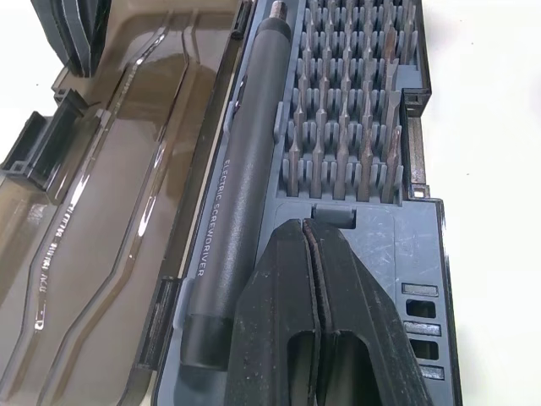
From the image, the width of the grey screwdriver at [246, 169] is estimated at 14 millimetres.
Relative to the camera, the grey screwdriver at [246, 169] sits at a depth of 111 millimetres.
